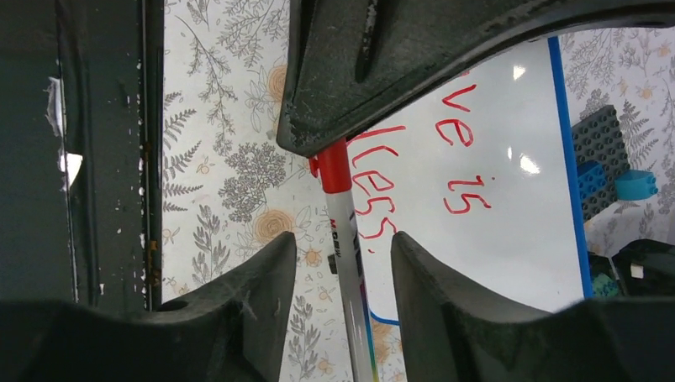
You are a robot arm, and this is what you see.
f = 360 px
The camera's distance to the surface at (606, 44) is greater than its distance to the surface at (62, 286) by 4.3 inches.
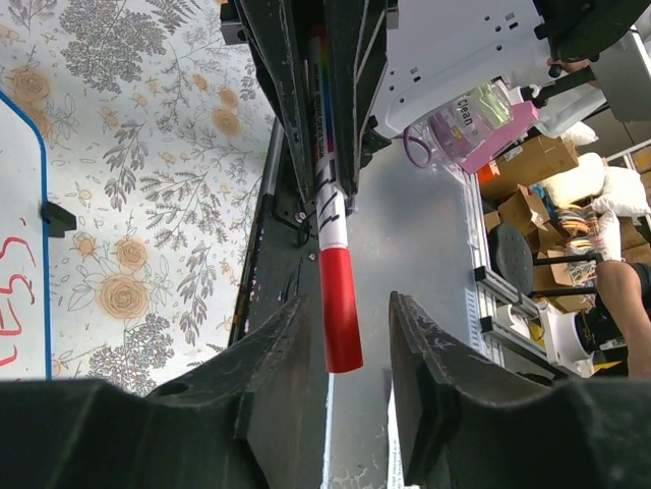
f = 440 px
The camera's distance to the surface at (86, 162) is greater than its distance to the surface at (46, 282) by 3.2 inches.
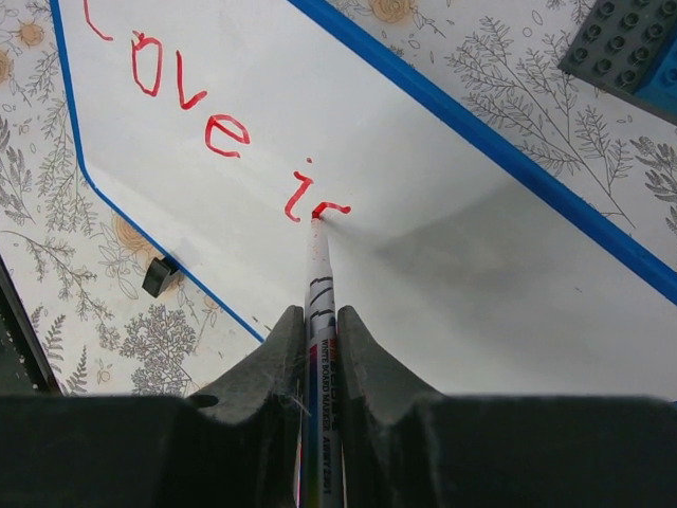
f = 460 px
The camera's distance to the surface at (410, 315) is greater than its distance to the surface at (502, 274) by 1.6 inches.
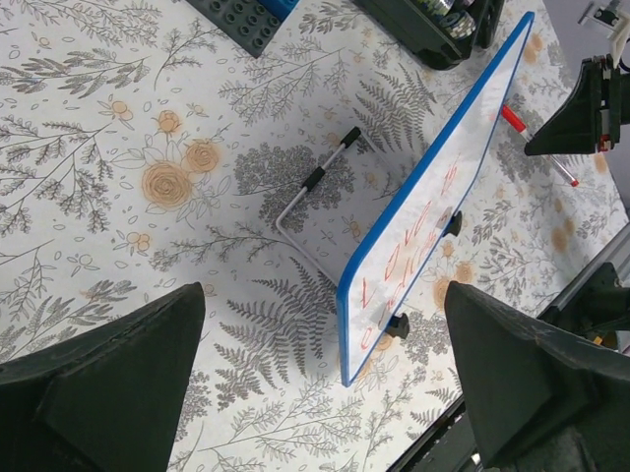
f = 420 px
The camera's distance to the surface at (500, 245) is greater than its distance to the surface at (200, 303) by 16.0 inches.
